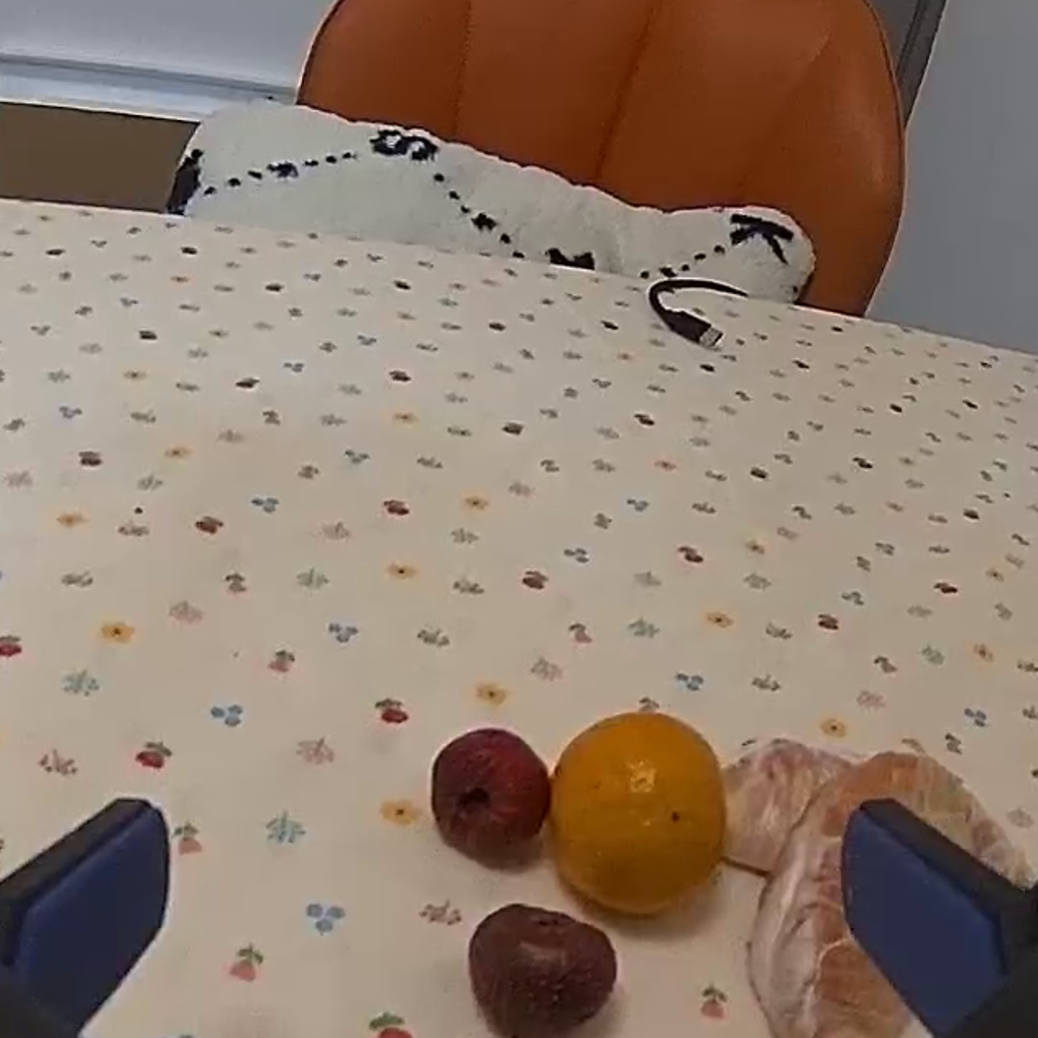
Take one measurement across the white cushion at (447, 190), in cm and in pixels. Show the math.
Actual span ≈ 47.5 cm
Edge pixels: (184, 154), (812, 241)
Apparent span = √((812 − 184)² + (241 − 154)²) = 634 px
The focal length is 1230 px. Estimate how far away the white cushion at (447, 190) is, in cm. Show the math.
Distance = focal length × actual span ÷ apparent span = 1230 × 47.5 ÷ 634 = 92.2 cm
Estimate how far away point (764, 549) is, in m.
0.381
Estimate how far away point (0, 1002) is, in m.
0.075
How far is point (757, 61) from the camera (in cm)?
92.1
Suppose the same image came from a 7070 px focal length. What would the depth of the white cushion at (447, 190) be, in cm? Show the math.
Distance = focal length × actual span ÷ apparent span = 7070 × 47.5 ÷ 634 = 529.7 cm
